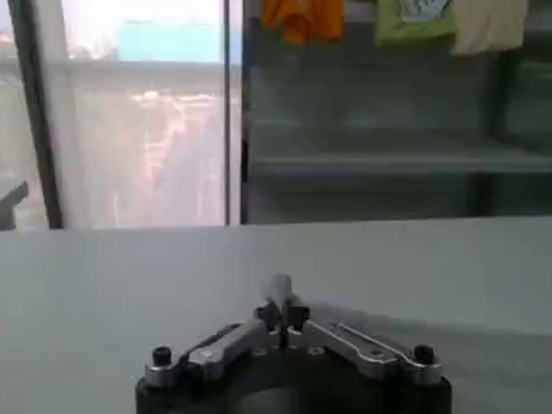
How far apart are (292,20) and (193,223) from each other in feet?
3.227

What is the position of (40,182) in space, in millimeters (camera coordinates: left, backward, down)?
(926, -1497, -96)

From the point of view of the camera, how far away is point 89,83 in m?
1.423

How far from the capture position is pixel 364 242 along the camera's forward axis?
0.434 meters

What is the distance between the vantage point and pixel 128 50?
4.613ft

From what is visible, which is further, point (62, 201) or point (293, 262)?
point (62, 201)

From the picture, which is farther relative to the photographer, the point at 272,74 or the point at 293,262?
the point at 272,74

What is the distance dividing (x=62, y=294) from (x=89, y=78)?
133.6 cm

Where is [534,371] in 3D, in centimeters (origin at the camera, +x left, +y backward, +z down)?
(-16.9, -26.3, 10.8)

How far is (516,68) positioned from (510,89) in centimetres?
6.6

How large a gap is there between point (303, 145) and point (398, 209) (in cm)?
57.5

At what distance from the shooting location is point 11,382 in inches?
8.83

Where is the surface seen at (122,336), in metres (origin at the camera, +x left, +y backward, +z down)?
(0.108, -0.269, 0.091)

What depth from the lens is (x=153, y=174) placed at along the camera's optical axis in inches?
61.57

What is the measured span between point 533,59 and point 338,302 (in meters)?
1.397

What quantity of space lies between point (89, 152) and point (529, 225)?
57.65 inches

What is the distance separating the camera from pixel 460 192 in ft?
5.057

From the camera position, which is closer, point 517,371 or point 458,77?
point 517,371

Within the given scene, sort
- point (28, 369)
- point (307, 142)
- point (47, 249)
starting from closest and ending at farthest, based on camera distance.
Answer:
point (28, 369) → point (47, 249) → point (307, 142)

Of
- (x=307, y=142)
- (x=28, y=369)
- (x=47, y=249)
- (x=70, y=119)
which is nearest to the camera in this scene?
(x=28, y=369)

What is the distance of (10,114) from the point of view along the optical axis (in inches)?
55.69

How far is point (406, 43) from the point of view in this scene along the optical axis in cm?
95.3

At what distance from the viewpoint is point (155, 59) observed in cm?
142.8
